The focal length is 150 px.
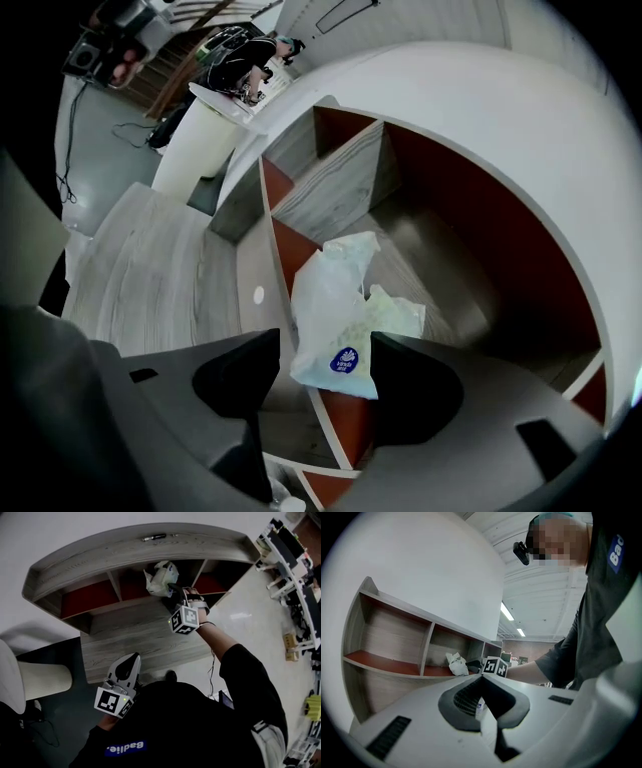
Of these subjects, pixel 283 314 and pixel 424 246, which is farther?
pixel 283 314

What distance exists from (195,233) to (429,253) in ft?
2.12

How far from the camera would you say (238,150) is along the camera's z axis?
1.53 m

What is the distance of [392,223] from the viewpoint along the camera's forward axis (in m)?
0.24

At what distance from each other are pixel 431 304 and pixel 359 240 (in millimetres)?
150

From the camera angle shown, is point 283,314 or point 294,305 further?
point 283,314

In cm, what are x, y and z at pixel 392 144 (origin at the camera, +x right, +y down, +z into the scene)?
(10.1, -15.8, 17.5)

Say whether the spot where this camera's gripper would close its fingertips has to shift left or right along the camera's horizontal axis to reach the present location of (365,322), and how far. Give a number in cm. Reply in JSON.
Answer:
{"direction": "right", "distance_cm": 3.7}

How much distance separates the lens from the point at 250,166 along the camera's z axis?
39.8 cm

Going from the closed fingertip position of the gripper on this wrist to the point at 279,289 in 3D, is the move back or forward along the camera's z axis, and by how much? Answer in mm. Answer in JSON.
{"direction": "forward", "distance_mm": 48}

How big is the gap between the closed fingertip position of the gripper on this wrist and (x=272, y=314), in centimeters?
28.2

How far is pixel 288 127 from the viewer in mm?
346

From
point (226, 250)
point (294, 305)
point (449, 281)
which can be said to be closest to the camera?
point (294, 305)

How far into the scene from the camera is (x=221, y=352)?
0.05 meters

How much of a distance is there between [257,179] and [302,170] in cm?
14.8

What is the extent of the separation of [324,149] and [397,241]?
0.39 m

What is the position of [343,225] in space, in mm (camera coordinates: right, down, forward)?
(42, -57, 284)

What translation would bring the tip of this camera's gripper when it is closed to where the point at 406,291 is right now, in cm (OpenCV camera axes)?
(13.1, 0.0, 9.3)

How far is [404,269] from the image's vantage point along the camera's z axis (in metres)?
0.21

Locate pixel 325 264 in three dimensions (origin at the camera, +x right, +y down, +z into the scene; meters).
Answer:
(0.003, 0.007, 0.118)

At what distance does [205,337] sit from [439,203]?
0.56 m

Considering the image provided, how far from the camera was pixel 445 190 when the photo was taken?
14.6cm

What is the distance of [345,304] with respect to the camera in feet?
0.32

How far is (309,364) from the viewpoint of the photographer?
0.268 ft

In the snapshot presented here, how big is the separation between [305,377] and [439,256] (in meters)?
0.22

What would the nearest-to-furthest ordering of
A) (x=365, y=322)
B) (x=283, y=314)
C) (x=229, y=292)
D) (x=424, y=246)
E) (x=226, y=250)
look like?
(x=365, y=322), (x=424, y=246), (x=283, y=314), (x=229, y=292), (x=226, y=250)

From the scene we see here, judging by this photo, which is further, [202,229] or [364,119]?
[202,229]
